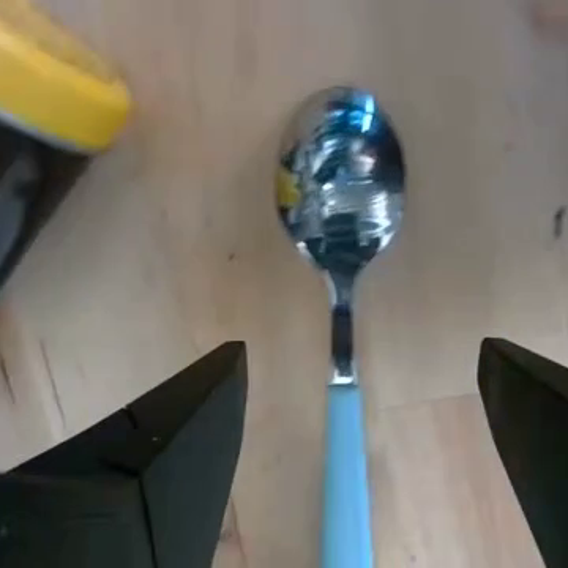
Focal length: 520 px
sideways and up-down gripper shift to the blue-handled spoon at (343,237) (inches; count right and down as positive): -0.3, -1.0
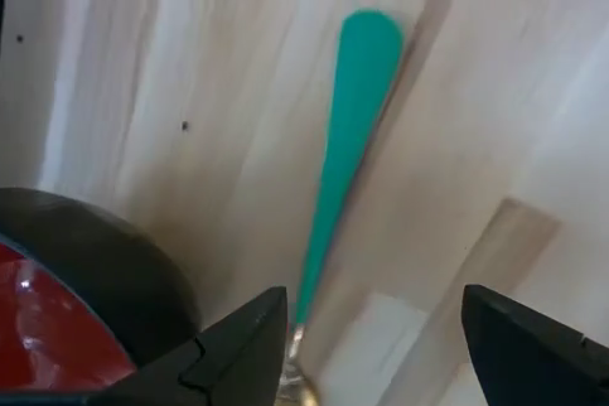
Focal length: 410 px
sideways and up-down gripper shift to the teal-handled spoon at (343,164) (inches; count right and down as positive): -0.4, -1.1
